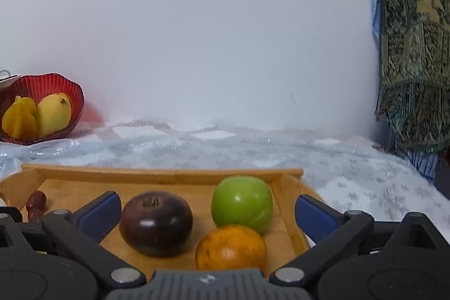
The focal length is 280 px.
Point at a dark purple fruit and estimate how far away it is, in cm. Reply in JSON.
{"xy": [156, 220], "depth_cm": 21.4}
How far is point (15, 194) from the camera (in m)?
0.273
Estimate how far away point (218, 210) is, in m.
0.243
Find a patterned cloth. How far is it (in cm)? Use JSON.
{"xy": [439, 67], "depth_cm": 47.6}
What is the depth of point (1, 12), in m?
0.582
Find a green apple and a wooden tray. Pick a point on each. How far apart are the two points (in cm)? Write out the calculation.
Green apple: pixel (242, 200), depth ~ 23.4 cm
Wooden tray: pixel (68, 188), depth ~ 31.8 cm
Offset in the image plane ~ 20.7 cm
Depth offset = 31.8 - 23.4 = 8.4 cm
Straight-line distance = sqrt(offset in the image plane**2 + depth offset**2) = sqrt(20.7**2 + 8.4**2) = 22.3 cm
